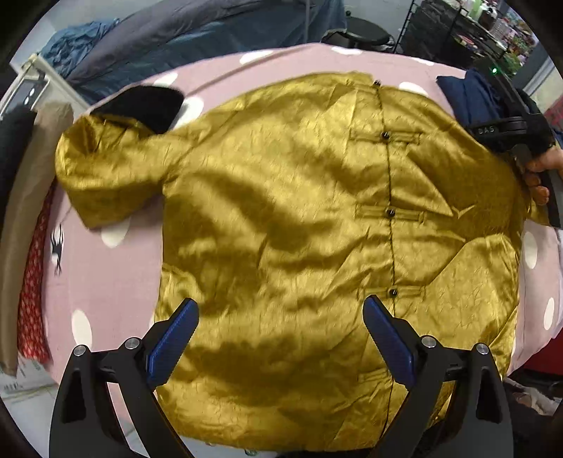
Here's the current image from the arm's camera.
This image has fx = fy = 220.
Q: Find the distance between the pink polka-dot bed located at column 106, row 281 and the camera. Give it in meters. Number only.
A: 0.270
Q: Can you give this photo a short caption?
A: Golden garment spread on polka-dot bedding
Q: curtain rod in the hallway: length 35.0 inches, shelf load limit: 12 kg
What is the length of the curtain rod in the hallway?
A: The curtain rod in the hallway is 35.0 inches long.
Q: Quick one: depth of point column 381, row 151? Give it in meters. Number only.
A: 0.210
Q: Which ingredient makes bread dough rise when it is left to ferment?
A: Yeast
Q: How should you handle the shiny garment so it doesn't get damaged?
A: Grip the fabric gently and avoid pulling on the buttons.
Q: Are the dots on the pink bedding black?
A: No, the dots on the pink bedding are white.
